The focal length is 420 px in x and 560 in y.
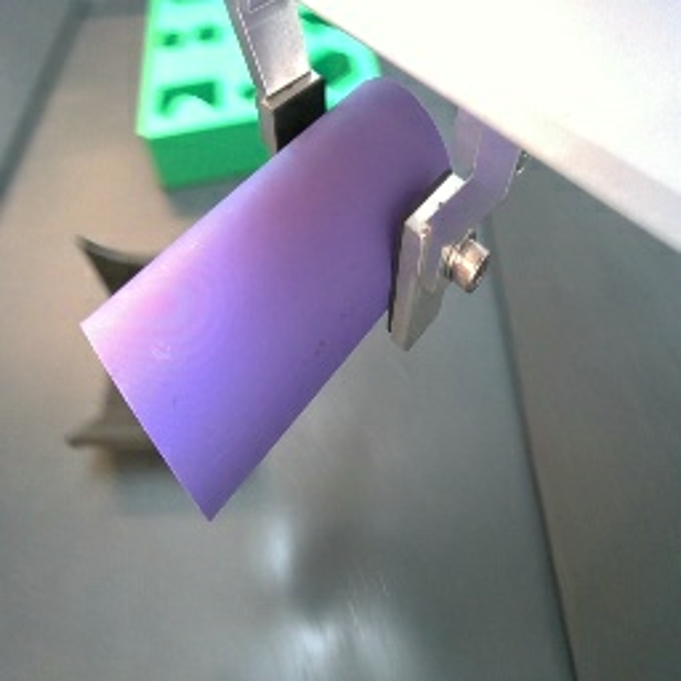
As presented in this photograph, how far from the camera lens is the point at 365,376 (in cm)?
33.5

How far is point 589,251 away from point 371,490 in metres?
0.207

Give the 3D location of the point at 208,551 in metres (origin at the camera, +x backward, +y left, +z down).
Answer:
(-0.285, 0.085, 0.109)

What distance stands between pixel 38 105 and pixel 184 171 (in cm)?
22.4

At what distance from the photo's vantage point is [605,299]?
284mm

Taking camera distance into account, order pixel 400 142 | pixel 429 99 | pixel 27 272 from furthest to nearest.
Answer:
pixel 429 99 > pixel 27 272 > pixel 400 142

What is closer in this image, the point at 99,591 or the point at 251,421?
the point at 251,421

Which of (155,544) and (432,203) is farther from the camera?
(155,544)

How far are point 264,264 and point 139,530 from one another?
0.251 meters

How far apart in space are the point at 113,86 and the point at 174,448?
0.533 m

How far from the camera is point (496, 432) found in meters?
0.312

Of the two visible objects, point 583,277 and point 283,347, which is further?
point 583,277

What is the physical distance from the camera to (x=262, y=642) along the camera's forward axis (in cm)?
26.2

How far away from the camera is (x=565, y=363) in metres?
0.295

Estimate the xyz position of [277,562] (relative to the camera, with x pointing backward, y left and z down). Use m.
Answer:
(-0.281, 0.037, 0.113)

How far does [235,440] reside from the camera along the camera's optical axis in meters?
0.100

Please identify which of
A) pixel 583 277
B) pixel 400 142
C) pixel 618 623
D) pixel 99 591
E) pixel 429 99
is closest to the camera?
pixel 400 142

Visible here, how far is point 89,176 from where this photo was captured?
0.438m

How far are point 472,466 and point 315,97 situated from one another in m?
0.237

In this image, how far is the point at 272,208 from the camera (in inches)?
4.29

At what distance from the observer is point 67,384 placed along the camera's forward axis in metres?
0.340

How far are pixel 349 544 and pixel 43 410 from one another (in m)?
0.256

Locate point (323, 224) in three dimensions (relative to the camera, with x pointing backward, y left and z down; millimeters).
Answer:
(-109, 3, -23)
